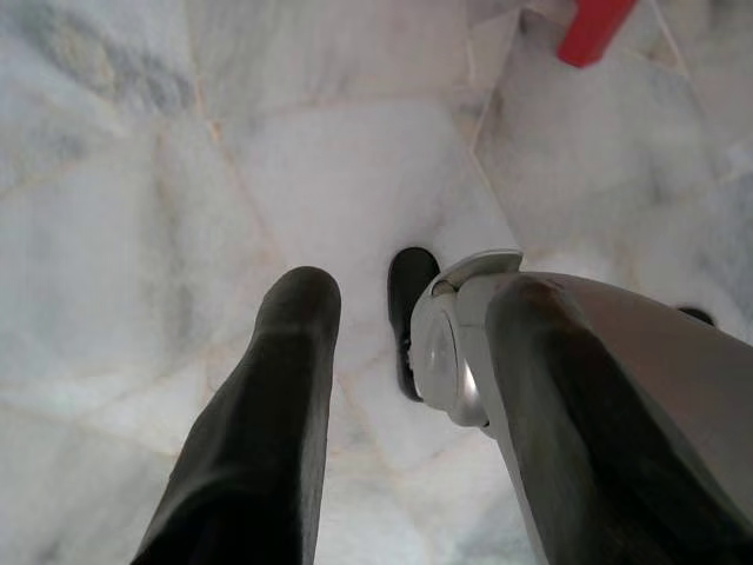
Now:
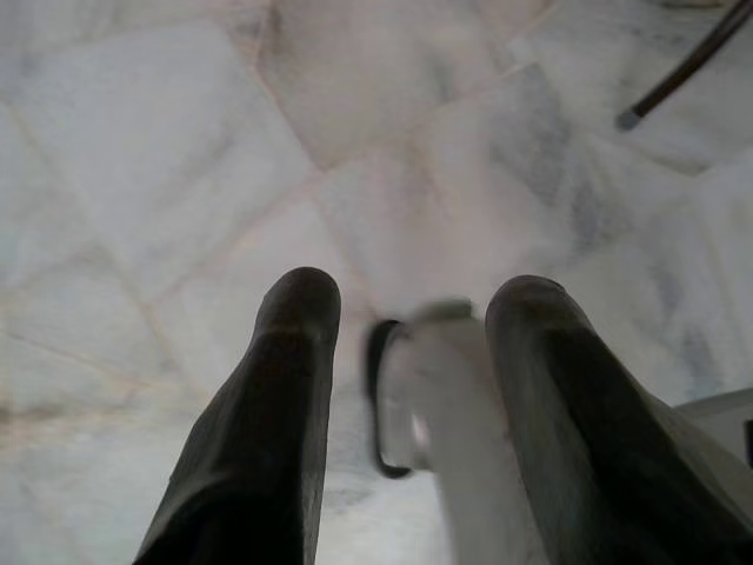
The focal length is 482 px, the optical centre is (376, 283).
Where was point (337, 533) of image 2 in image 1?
out of view
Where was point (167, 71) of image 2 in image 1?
[386, 144]
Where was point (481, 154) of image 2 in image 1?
[685, 259]
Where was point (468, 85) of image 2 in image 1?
[680, 188]
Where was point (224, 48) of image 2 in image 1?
[444, 127]
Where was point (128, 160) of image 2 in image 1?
[340, 230]
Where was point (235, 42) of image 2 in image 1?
[456, 122]
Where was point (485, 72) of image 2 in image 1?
[698, 176]
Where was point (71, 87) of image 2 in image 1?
[290, 151]
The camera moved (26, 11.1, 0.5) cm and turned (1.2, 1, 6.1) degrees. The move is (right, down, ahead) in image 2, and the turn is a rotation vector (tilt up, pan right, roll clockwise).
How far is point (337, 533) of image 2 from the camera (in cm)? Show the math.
In image 1: out of view, so can't triangulate
Depth ≈ 61.8 cm
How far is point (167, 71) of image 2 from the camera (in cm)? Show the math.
In image 1: (386, 144)
Lens distortion: small
Without the rotation = (386, 144) rotated by (-1.2, -1, -6.1) degrees = (363, 155)
Shift in x = 363 − 167 = 196 px
Pixels from centre = 363 − 376 = -13 px
Depth = (focal length × move right − pixels from centre × move ahead) ÷ shift = (482 × 26 − (-13) × 0.5) ÷ 196 = (12532 − (-6.5)) ÷ 196 = 12538.5 ÷ 196 = 64.0 cm
